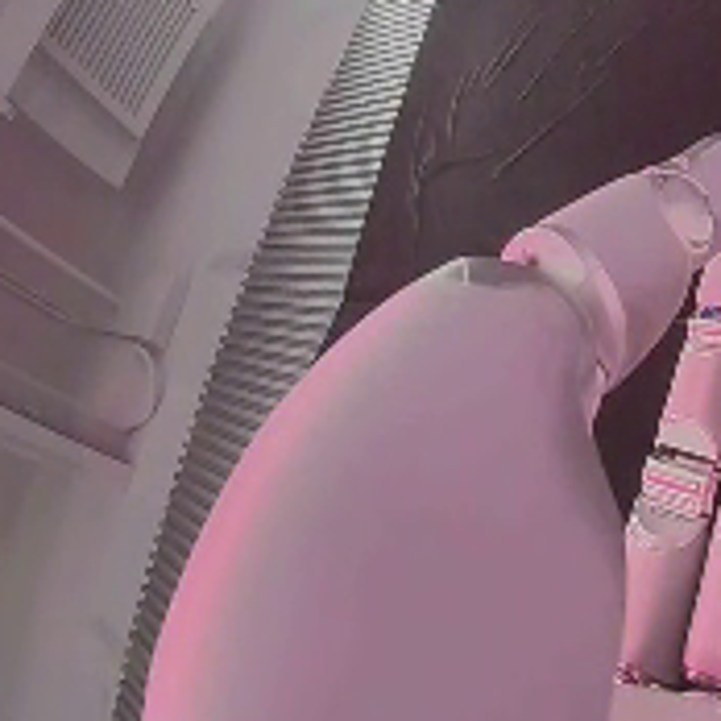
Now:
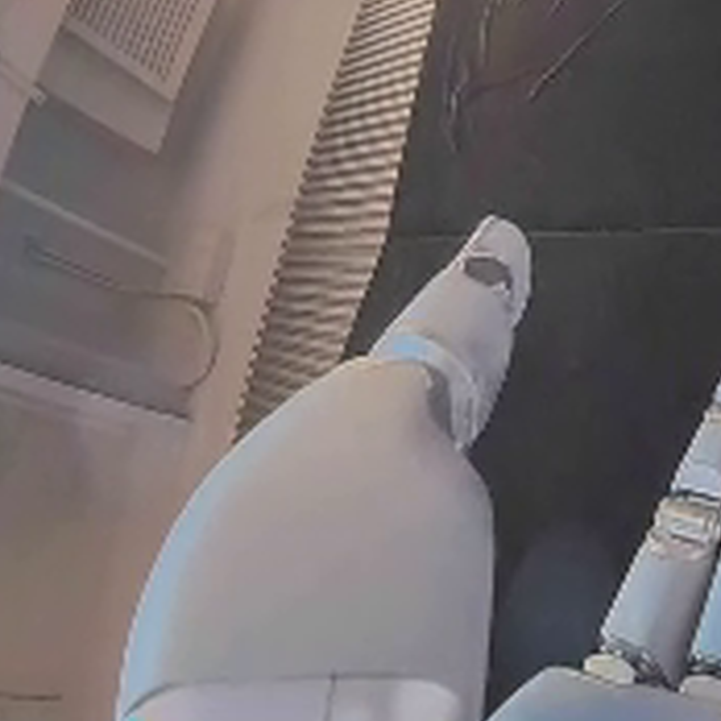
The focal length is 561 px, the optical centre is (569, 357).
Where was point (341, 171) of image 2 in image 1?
[302, 231]
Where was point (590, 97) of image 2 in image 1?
[550, 184]
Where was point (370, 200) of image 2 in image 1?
[329, 262]
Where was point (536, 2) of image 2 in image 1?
[504, 88]
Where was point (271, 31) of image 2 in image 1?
[243, 85]
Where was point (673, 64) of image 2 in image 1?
[632, 158]
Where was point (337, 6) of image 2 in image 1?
[310, 70]
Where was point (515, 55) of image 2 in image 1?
[481, 138]
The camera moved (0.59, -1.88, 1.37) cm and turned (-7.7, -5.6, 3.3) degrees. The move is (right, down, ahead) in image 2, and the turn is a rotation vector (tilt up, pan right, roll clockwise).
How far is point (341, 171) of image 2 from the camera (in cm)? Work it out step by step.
Match in image 1: (302, 231)
Lens distortion: too large to triangulate
Estimated depth ≈ 121.2 cm
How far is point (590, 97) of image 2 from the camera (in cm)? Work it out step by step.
Match in image 1: (550, 184)
Lens distortion: too large to triangulate
Estimated depth ≈ 89.1 cm
